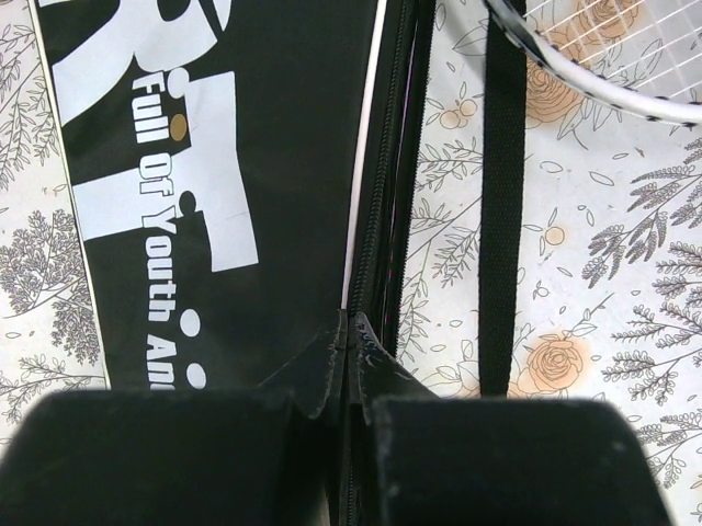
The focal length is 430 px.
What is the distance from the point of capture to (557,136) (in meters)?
0.206

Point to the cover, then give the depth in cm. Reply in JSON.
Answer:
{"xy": [219, 164], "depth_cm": 19.5}

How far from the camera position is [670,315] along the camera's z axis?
20.8 cm

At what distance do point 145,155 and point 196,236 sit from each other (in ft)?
0.157

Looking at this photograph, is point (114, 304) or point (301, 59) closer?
point (301, 59)

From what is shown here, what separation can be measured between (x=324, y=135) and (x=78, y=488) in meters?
0.173

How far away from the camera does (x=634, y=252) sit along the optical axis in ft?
0.680

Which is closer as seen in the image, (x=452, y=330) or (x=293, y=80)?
(x=293, y=80)

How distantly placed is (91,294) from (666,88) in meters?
0.298

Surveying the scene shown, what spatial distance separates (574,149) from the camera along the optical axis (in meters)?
0.206

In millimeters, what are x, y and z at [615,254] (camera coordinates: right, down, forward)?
(129, -6, 208)

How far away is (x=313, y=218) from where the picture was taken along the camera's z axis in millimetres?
186

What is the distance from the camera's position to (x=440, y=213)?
213mm

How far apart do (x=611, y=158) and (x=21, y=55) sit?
30.7cm

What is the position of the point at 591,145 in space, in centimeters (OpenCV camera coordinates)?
(11.6, -5.9, 20.5)

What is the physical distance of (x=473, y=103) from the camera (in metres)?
0.207

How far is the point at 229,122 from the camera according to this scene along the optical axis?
0.193 metres
